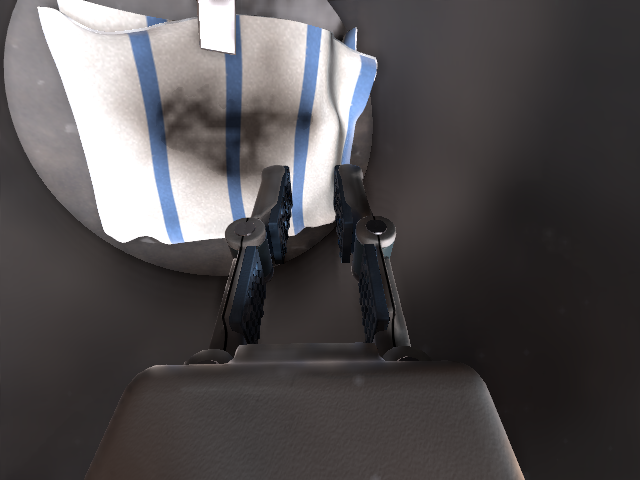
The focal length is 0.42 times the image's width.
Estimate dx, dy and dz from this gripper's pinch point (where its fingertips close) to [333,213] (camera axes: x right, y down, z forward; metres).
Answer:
(0.015, -0.005, 0.102)

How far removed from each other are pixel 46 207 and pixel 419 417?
246mm

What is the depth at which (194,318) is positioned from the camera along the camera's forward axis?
220 mm

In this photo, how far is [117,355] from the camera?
171 millimetres

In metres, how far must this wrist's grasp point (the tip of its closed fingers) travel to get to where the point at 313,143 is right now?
0.09

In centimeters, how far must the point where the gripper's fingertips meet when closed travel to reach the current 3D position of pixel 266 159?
9.3

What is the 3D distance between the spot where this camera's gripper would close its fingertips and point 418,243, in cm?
7.5

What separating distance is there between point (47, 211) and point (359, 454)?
238mm

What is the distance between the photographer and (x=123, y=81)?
166 millimetres

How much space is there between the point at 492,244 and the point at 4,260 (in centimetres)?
24.3

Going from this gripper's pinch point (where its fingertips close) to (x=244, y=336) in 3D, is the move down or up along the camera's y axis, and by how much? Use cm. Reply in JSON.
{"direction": "down", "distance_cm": 4.6}

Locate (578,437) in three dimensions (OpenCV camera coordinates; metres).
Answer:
(0.083, 0.063, 0.090)

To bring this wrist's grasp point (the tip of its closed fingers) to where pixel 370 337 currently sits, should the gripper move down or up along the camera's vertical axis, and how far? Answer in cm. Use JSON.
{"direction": "down", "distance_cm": 4.8}

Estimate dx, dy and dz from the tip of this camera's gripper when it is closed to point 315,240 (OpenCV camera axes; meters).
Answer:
(-0.001, 0.018, 0.134)

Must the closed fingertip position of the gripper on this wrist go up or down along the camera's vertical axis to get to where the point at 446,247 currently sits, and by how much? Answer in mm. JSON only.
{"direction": "down", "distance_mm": 22}

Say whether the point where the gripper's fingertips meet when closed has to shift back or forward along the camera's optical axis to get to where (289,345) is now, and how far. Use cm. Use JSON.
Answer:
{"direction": "back", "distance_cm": 7.2}

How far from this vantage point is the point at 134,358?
17.6 centimetres

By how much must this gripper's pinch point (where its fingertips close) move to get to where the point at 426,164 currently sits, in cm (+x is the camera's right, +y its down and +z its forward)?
(6.4, -2.5, 2.3)

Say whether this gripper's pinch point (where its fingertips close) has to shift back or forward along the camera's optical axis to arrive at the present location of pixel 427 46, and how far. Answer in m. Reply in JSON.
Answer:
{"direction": "back", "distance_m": 0.021}

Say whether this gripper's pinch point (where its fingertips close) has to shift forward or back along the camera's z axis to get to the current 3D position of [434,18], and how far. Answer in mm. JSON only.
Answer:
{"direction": "back", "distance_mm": 36}
